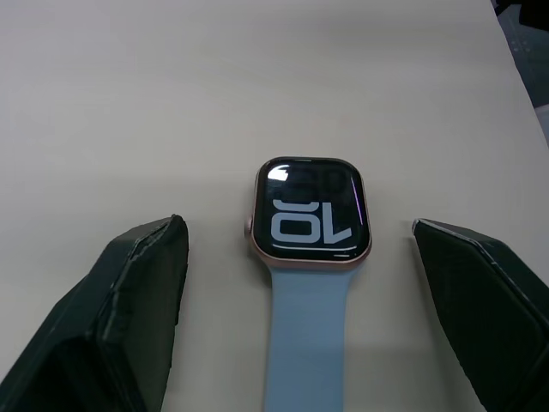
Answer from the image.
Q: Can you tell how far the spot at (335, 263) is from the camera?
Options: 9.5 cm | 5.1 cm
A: 9.5 cm
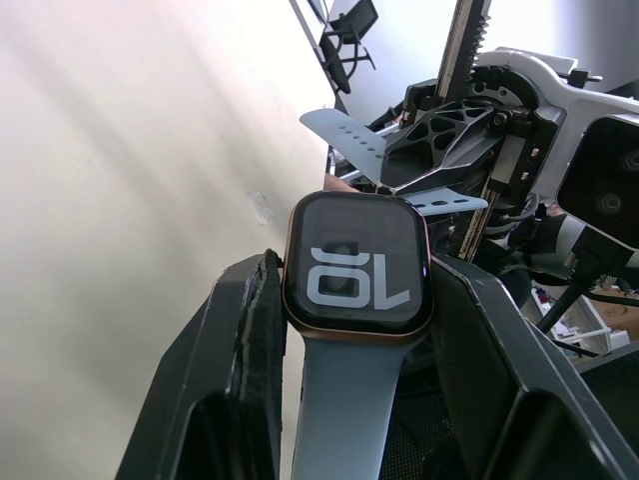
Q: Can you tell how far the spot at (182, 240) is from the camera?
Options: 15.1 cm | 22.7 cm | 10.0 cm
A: 15.1 cm
